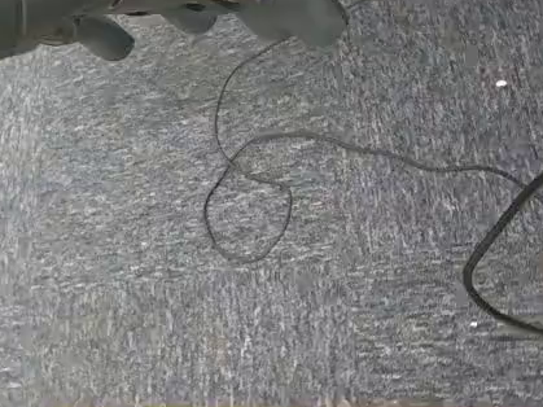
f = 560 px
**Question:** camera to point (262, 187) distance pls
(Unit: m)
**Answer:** Depth: 0.713m.

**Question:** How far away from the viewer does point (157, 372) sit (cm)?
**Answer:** About 69.0cm.

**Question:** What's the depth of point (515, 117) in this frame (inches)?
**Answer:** The depth is 24.6in.

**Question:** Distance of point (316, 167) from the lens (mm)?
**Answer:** Around 694mm.

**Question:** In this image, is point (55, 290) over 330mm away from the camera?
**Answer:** yes

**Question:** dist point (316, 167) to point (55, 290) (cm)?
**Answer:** The distance is about 42.2cm.

